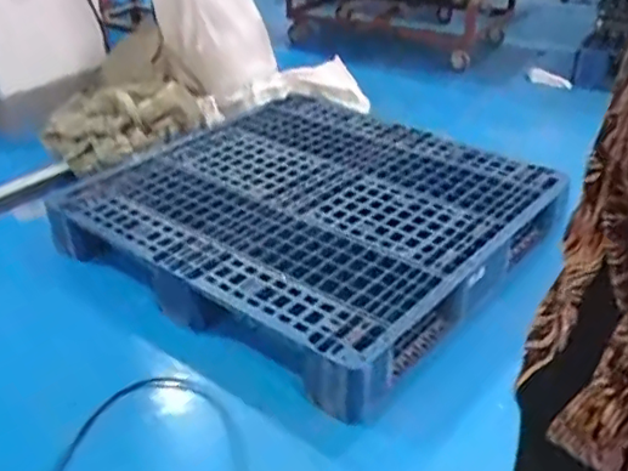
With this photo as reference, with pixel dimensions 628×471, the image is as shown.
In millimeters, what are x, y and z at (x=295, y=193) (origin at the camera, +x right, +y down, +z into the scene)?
(-51, -117, 1923)

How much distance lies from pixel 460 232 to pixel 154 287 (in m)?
0.785

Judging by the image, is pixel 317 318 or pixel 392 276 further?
pixel 392 276

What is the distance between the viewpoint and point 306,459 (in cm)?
141.7

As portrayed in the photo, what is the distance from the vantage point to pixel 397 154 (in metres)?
2.154

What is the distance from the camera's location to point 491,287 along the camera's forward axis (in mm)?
1738

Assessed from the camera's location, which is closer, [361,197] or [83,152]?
[361,197]

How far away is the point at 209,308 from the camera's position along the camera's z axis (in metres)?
1.673

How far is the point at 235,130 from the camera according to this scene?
2.262m

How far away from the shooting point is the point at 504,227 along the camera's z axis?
69.74 inches

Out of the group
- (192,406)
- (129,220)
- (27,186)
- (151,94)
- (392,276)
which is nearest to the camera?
(192,406)

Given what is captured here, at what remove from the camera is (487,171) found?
2066 millimetres

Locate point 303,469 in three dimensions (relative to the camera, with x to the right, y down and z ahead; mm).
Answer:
(-22, 477, 1407)

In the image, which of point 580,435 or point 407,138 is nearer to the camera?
point 580,435

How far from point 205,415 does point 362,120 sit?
1284 millimetres

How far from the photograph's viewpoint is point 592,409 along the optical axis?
386 mm

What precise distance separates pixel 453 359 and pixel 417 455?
238 mm

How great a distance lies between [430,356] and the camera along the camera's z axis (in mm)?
1576

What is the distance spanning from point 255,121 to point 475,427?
126.2 cm

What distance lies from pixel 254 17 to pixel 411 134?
93.8 cm

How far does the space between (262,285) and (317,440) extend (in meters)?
0.354

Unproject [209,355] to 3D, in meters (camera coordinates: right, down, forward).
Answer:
(-0.238, 0.272, 1.562)

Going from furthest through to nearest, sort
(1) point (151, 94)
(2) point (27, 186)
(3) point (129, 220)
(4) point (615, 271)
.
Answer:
(1) point (151, 94) → (2) point (27, 186) → (3) point (129, 220) → (4) point (615, 271)
